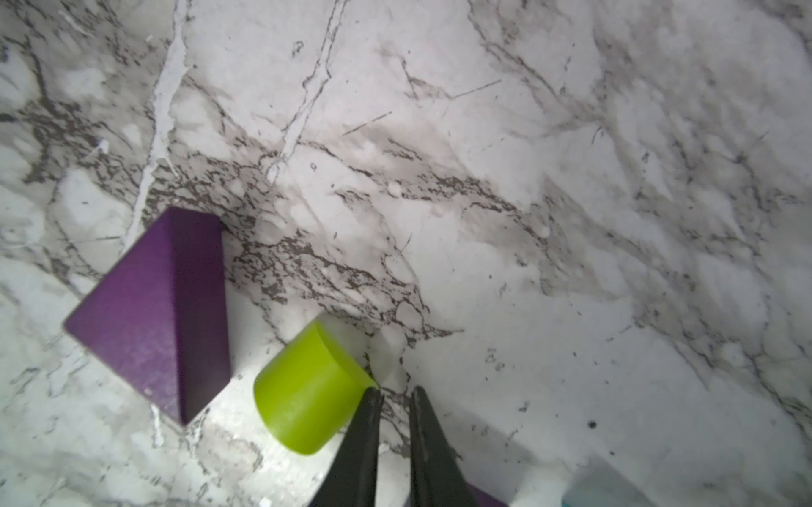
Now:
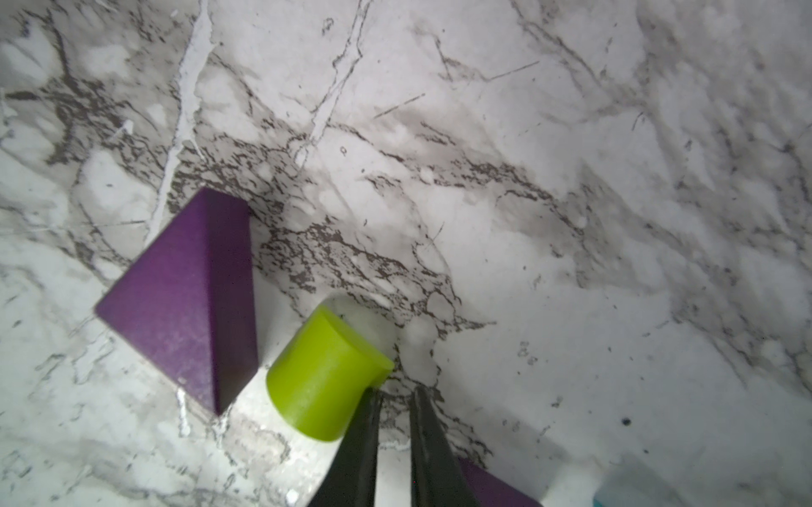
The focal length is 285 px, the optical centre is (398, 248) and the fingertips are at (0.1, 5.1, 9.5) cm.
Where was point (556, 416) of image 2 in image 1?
[524, 420]
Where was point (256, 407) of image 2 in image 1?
[229, 417]
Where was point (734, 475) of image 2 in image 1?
[699, 475]
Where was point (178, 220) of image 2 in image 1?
[145, 237]
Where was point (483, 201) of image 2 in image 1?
[449, 213]
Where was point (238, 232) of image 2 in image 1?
[211, 246]
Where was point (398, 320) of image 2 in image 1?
[368, 329]
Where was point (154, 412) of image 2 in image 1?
[128, 424]
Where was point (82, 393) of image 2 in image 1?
[56, 405]
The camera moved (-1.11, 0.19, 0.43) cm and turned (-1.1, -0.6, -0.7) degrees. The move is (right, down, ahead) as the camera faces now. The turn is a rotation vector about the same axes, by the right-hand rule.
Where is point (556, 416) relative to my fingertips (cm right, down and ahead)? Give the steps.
Same point in image 1: (524, 420)
Lens distortion: small
With the camera's turn undone = (524, 420) rotated by (1.1, 0.6, 0.7) degrees = (524, 415)
Disparity in x = 524 − 556 = -32 px
Pixels from centre = 524 − 398 = 126 px
Depth = (focal length × move right − pixels from centre × move ahead) / disparity = (285 × (-1.11) − 126 × 0.43) / (-32) = (-316.35 − 54.18) / (-32) = -370.53 / (-32) = 11.6 cm
Right of the camera ≈ 6.5 cm
Down from the camera ≈ 6.4 cm
Offset = (right, down, depth) − fingertips = (6.5, 6.4, 11.6) − (0.1, 5.1, 9.5) = (6.4, 1.3, 2.1) cm
Would closing now pinch that exact spot? no
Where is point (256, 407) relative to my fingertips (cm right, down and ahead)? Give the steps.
Same point in image 1: (229, 417)
Lens distortion: small
With the camera's turn undone = (229, 417) rotated by (1.1, 0.6, 0.7) degrees = (233, 407)
Disparity in x = 233 − 256 = -23 px
Pixels from centre = 233 − 398 = -165 px
Depth = (focal length × move right − pixels from centre × move ahead) / disparity = (285 × (-1.11) − (-165) × 0.43) / (-23) = (-316.35 − (-70.95)) / (-23) = -245.4 / (-23) = 10.7 cm
Right of the camera ≈ -5.3 cm
Down from the camera ≈ 5.6 cm
Offset = (right, down, depth) − fingertips = (-5.3, 5.6, 10.7) − (0.1, 5.1, 9.5) = (-5.4, 0.5, 1.2) cm
Would closing now pinch that exact spot? no
